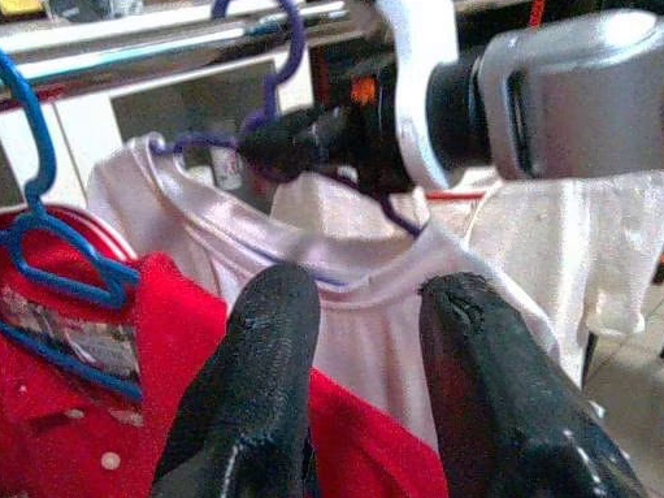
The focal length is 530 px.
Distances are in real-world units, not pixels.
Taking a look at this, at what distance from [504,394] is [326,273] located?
0.248 m

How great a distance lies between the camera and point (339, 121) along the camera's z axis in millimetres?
229

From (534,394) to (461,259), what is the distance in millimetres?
189

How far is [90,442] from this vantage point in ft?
0.886

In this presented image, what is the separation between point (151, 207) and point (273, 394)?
1.008 feet

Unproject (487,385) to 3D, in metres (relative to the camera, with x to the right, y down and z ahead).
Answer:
(0.020, 0.017, 0.066)

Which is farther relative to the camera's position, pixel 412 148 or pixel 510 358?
pixel 412 148

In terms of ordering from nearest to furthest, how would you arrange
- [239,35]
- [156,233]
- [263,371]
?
[263,371], [239,35], [156,233]

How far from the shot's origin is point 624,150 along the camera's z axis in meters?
0.179

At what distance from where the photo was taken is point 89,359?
0.851 ft

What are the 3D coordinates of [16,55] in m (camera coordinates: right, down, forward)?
(-0.123, -0.075, 0.201)

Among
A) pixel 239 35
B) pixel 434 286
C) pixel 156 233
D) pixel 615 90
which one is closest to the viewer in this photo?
pixel 434 286

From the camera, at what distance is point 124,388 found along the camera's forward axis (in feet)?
0.833

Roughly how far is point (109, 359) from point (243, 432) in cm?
22.0

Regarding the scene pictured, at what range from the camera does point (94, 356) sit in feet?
0.846

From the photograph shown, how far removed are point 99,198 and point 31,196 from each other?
0.137 meters

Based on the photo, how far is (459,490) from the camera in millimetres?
70

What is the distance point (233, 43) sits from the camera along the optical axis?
23.9 cm

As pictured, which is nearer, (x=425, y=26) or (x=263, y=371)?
(x=263, y=371)

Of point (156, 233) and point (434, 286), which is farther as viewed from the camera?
point (156, 233)

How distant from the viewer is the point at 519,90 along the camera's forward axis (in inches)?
7.43

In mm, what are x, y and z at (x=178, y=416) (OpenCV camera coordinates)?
(-20, 21, 67)

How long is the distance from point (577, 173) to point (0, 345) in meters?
0.284
